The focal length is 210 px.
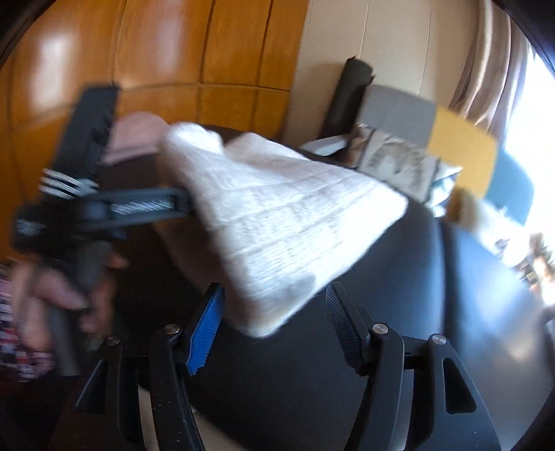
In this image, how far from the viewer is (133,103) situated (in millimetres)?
515

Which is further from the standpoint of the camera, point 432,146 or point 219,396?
point 432,146

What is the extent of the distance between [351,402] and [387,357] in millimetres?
111

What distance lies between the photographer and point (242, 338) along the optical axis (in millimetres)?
153

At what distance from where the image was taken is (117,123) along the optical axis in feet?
1.426

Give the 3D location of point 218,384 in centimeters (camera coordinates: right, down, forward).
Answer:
(-4.0, 10.9, 11.9)

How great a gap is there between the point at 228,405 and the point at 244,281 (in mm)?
97

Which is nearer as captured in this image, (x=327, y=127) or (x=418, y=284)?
(x=418, y=284)

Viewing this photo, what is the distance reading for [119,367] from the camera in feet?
0.153

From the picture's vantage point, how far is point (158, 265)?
0.629ft

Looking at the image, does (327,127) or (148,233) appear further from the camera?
(327,127)

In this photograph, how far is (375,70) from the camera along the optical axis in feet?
2.795

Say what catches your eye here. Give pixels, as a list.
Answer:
- cream knitted sweater [278,215]
- black table [450,312]

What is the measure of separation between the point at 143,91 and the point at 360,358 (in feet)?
2.812

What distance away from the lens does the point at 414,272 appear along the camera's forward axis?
0.237 metres

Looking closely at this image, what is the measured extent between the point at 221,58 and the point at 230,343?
1.012 m

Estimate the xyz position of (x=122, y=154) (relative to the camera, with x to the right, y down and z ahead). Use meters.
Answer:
(-0.352, -0.177, 0.378)

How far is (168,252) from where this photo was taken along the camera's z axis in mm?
208
